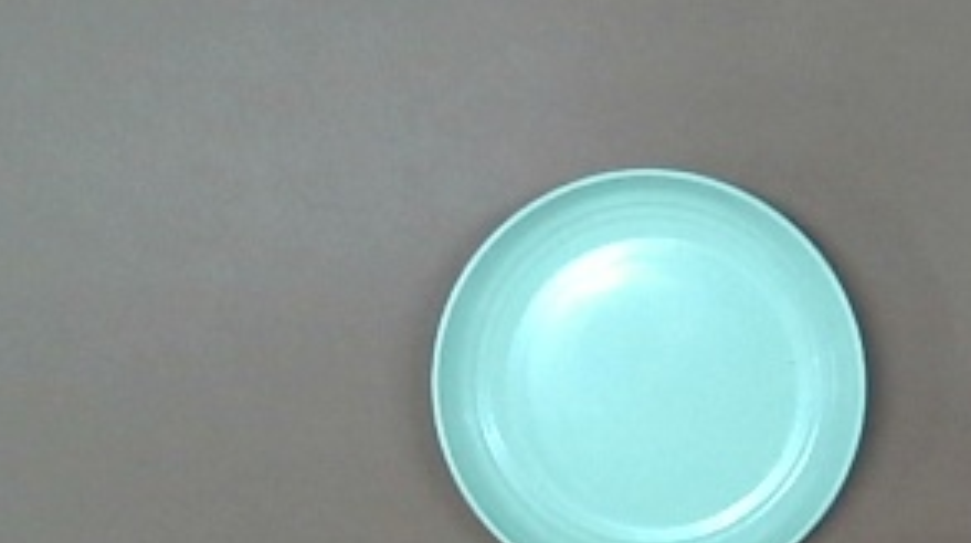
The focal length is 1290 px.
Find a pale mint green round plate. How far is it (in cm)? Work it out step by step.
Location: (644, 382)
Edge pixels: (432, 385), (866, 385)
Size in pixels = 866 − 432 = 434 px
Real size ≈ 20.0 cm
Distance = focal length × real size ÷ size in pixels = 1290 × 20.0 ÷ 434 = 59.4 cm
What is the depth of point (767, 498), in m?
0.61
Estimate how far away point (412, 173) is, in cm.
60.8
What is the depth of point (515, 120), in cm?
60.3
